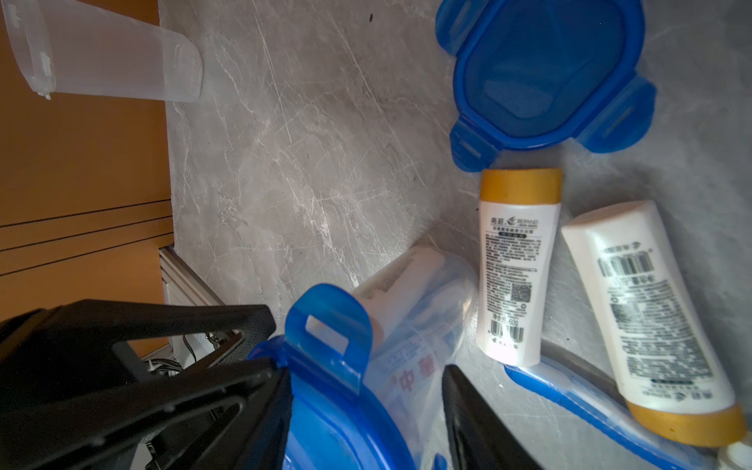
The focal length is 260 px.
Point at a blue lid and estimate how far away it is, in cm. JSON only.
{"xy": [549, 84], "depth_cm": 14.2}
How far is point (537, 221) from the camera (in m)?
0.149
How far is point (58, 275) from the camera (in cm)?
43.6
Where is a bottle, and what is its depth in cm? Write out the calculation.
Pixel: (521, 194)
Opposite edges: (508, 364), (522, 169)
Apparent span = √((522 − 508)² + (364 − 169)²) = 196 px
Actual span ≈ 11.8 cm
Depth = focal length × actual span / apparent span = 260 × 11.8 / 196 = 15.7 cm
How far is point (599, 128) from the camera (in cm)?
13.5
